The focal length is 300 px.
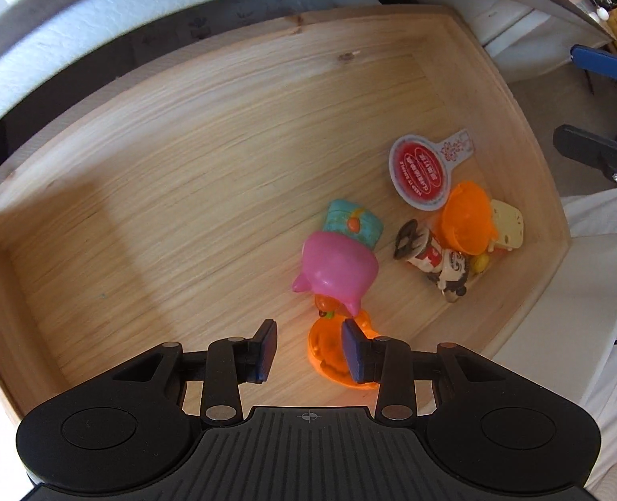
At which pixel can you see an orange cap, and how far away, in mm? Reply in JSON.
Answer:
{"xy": [467, 222], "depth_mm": 201}

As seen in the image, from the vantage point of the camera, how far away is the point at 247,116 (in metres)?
0.18

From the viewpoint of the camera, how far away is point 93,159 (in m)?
0.14

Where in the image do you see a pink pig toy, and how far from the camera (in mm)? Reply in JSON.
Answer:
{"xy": [334, 266], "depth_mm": 168}

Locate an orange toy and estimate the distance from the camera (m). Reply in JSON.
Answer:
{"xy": [328, 350], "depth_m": 0.169}

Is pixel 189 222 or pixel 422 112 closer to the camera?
pixel 189 222

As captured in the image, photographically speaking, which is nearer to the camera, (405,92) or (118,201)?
(118,201)

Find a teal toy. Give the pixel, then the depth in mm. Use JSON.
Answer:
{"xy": [354, 222], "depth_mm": 182}

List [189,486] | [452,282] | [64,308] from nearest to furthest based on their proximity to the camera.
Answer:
[189,486]
[64,308]
[452,282]

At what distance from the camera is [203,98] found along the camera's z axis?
15.3 cm

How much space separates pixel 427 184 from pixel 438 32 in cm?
13.8

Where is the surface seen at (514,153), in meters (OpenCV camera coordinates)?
(0.171, -0.081, 0.196)

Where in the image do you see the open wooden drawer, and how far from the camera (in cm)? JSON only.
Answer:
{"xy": [156, 214], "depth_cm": 16.6}

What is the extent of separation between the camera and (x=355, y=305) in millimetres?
172

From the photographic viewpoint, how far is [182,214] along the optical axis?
170 mm

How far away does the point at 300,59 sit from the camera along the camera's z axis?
166mm

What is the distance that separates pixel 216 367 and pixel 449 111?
10.16 inches

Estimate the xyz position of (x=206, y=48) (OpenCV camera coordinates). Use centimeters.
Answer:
(-5.0, -10.0, 11.7)

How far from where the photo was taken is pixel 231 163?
0.577 feet

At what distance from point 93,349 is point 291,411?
0.17 m

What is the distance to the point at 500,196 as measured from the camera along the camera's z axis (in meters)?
0.22

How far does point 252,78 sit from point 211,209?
3.39 inches
